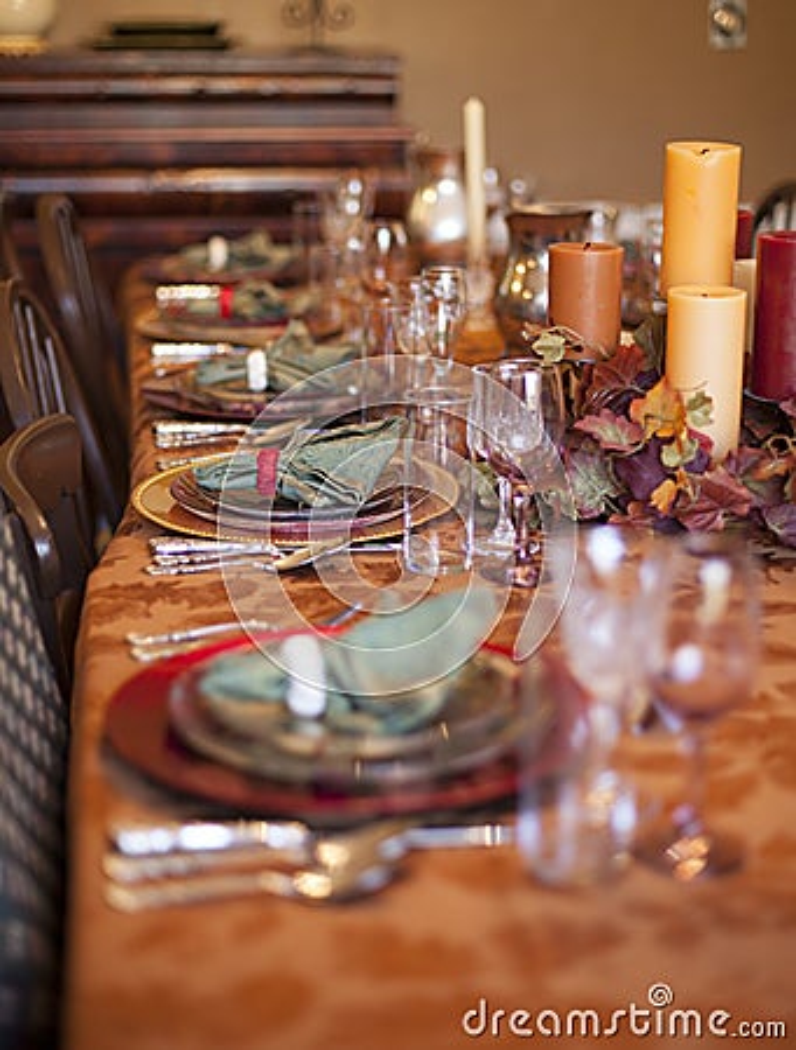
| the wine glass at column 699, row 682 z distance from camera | 4.9 ft. |
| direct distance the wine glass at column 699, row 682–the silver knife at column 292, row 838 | 0.8 ft. |
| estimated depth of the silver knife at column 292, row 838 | 4.9 ft. |
